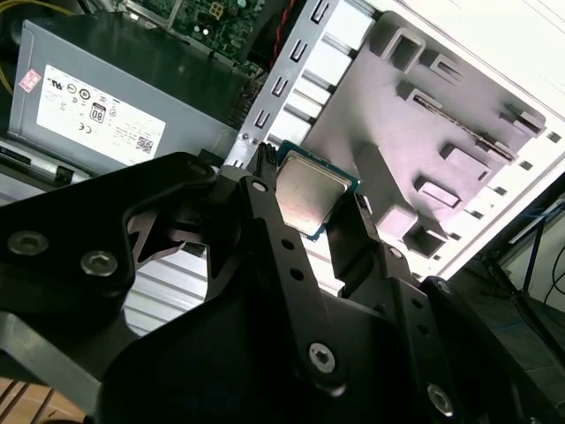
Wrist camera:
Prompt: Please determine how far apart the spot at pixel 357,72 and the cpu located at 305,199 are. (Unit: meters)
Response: 0.256 meters.

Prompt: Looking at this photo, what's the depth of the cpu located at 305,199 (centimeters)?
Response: 14.9 centimeters.

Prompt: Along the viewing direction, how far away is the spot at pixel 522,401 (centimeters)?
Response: 8.1 centimeters.

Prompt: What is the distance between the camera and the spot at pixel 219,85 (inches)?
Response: 11.4 inches.

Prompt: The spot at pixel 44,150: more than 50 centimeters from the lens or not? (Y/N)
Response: N.

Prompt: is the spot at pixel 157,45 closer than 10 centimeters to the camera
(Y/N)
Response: N.

